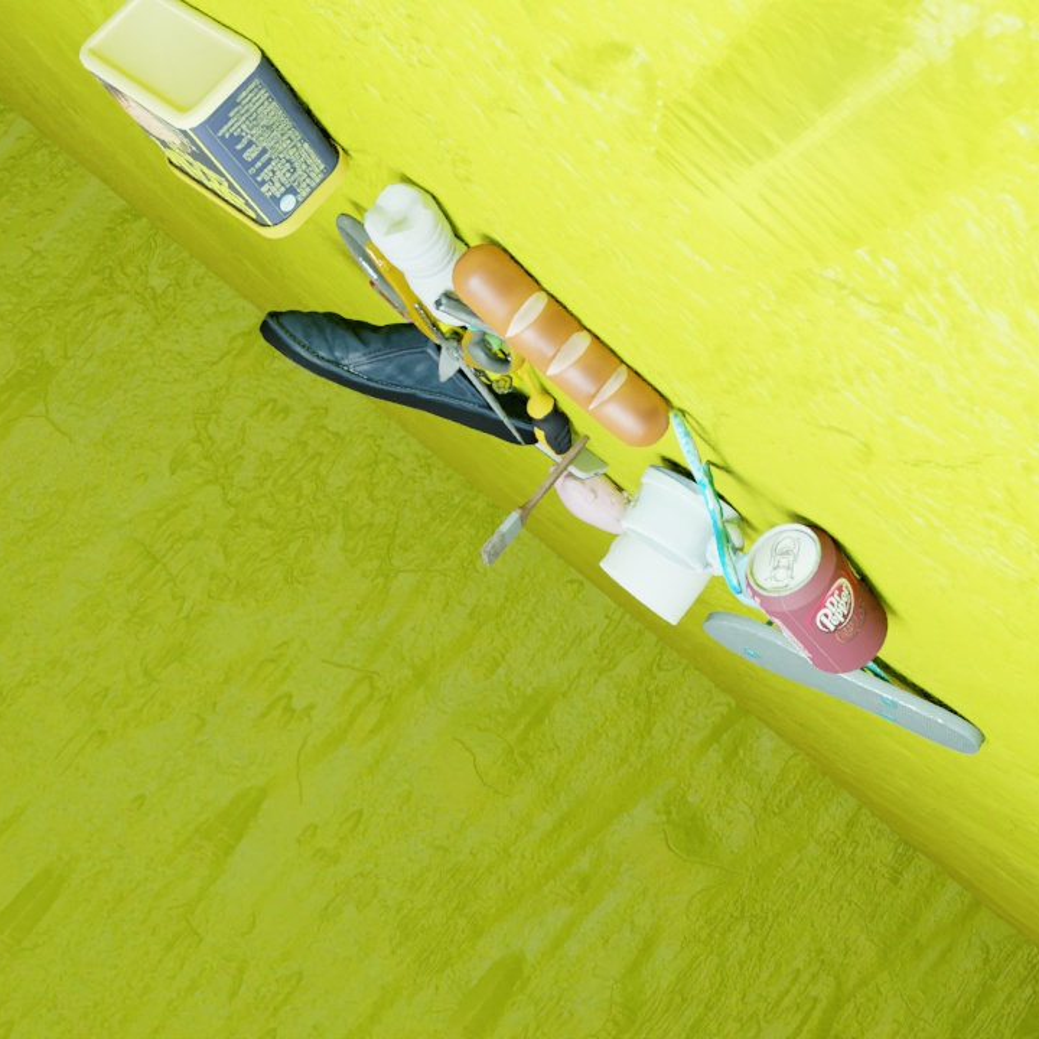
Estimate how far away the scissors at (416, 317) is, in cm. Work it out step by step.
Edges: (337, 216), (518, 444)
Actual size parallel to the image plane ≈ 21.8 cm
Size in pixels = √((518 - 337)² + (444 - 216)²) = 291 px
Focal length ≈ 1320 px
Distance = focal length × actual size / size in pixels = 1320 × 21.8 / 291 = 98.9 cm
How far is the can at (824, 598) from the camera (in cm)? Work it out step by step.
Edges: (765, 531), (864, 666)
Actual size parallel to the image plane ≈ 11.0 cm
Size in pixels = √((864 - 765)² + (666 - 531)²) = 167 px
Distance = focal length × actual size / size in pixels = 1320 × 11.0 / 167 = 86.9 cm
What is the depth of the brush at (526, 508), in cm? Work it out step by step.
Edges: (585, 436), (482, 562)
Actual size parallel to the image plane ≈ 14.2 cm
Size in pixels = √((585 - 482)² + (562 - 436)²) = 163 px
Distance = focal length × actual size / size in pixels = 1320 × 14.2 / 163 = 115.0 cm
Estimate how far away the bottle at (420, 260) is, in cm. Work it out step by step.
Edges: (367, 210), (461, 323)
Actual size parallel to the image plane ≈ 9.4 cm
Size in pixels = √((461 - 367)² + (323 - 210)²) = 147 px
Distance = focal length × actual size / size in pixels = 1320 × 9.4 / 147 = 84.4 cm
